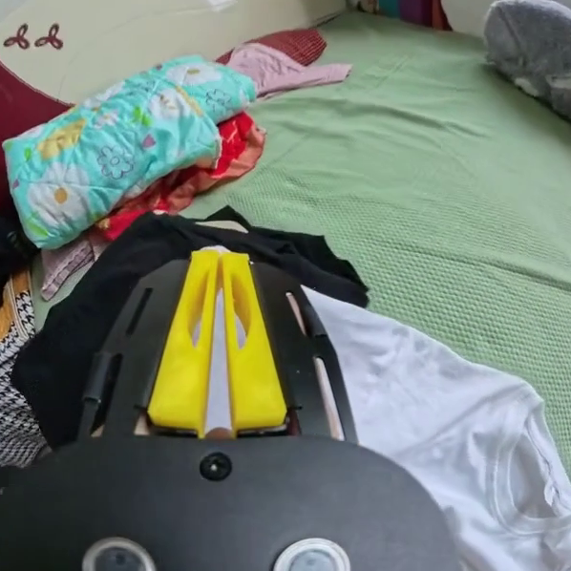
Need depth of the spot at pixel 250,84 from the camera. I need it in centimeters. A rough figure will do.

about 46 cm

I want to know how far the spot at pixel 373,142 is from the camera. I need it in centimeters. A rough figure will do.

about 41 cm

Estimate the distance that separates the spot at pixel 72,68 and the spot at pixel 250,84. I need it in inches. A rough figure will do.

about 19 in

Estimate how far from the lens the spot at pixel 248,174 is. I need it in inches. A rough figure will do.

about 18 in

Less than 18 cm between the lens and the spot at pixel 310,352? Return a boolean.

true

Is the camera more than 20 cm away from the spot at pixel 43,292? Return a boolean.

true

